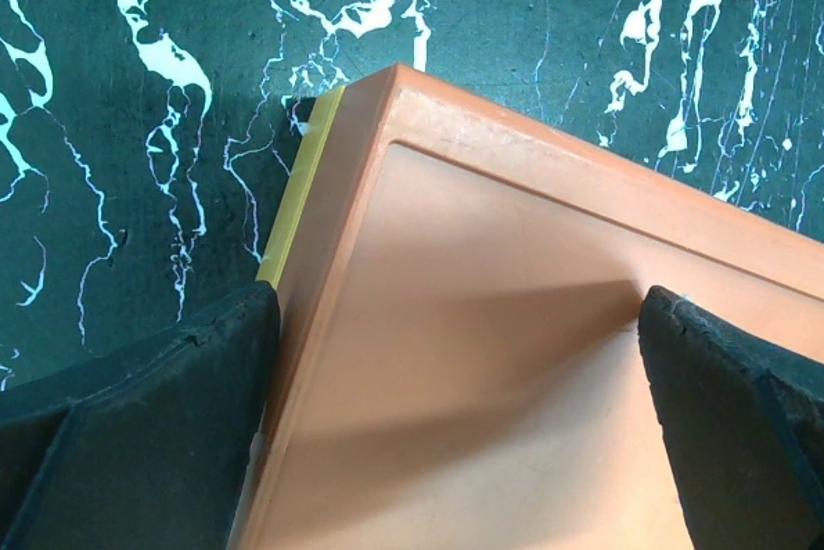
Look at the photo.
Give the horizontal offset in the image from the fingertips to the orange box seen at [514, 245].
Right: 13 mm.

